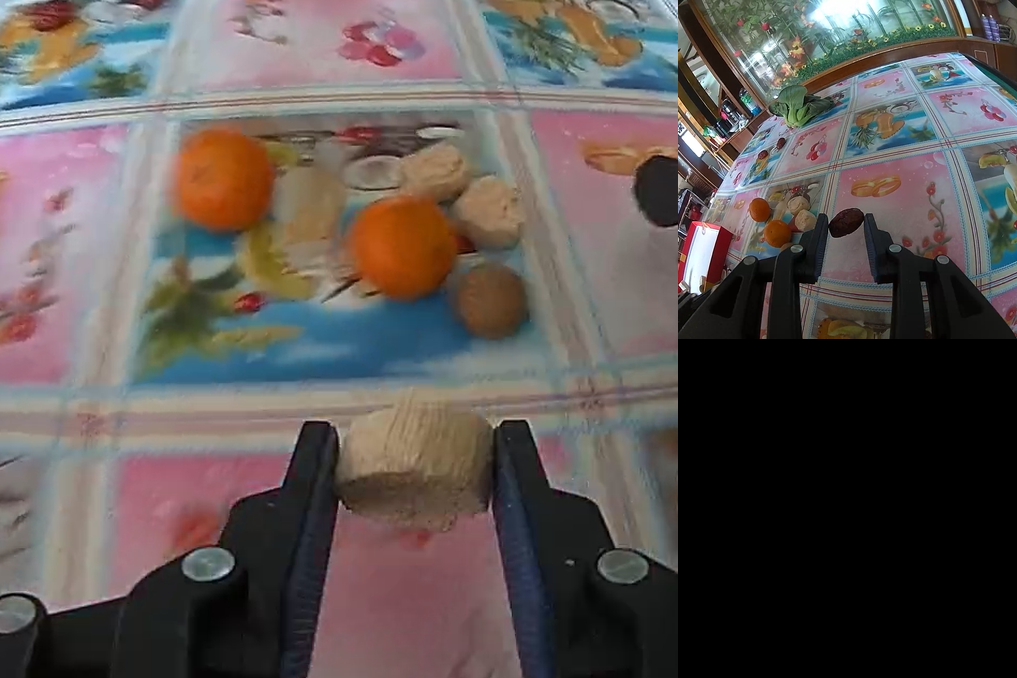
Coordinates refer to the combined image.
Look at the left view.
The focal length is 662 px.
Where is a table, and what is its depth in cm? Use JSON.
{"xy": [643, 311], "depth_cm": 21.1}
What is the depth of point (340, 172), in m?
0.24
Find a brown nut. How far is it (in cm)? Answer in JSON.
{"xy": [490, 300], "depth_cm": 19.1}
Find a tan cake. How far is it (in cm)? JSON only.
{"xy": [415, 464], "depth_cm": 10.2}
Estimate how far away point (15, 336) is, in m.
0.19
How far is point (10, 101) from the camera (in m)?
0.27
